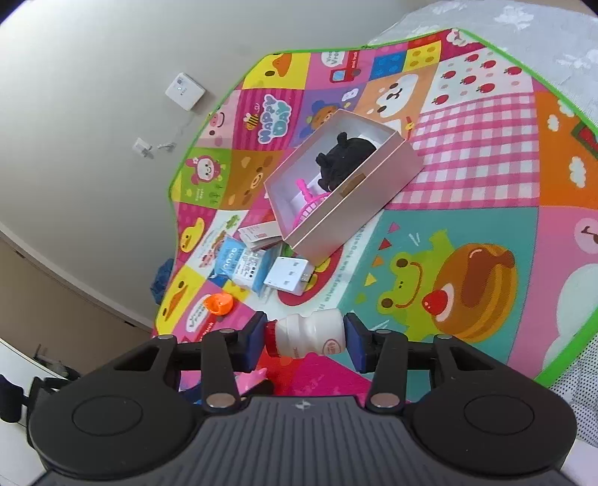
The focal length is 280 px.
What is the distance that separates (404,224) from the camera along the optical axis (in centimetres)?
30.8

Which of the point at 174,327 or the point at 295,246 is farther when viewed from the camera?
the point at 174,327

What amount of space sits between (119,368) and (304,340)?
8.5 centimetres

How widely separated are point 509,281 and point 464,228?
0.078 meters

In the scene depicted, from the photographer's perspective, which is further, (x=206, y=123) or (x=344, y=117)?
(x=206, y=123)

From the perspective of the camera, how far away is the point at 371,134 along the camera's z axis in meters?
0.415

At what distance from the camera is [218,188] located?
2.729ft

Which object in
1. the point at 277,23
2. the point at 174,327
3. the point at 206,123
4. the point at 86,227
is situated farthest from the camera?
the point at 86,227

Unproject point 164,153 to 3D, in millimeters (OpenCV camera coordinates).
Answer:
(-742, -520, 1282)

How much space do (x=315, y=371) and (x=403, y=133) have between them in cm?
36.3

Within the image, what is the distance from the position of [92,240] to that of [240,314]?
6.056 feet

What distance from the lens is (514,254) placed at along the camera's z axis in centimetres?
18.5

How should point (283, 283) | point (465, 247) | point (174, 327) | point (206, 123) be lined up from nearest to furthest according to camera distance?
1. point (465, 247)
2. point (283, 283)
3. point (174, 327)
4. point (206, 123)

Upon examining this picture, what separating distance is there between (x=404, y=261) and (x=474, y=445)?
257 mm

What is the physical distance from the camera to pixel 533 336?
146 mm

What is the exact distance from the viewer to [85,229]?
1.524m

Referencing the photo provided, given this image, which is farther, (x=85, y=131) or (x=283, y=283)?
(x=85, y=131)

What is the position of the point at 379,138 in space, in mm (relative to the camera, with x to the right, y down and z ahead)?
(118, -175, 396)

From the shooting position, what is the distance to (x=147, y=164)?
4.283 ft

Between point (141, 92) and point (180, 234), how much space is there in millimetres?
821

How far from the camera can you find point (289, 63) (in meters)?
0.695

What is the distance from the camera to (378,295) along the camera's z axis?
0.929ft

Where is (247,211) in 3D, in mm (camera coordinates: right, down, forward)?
(-138, -100, 672)
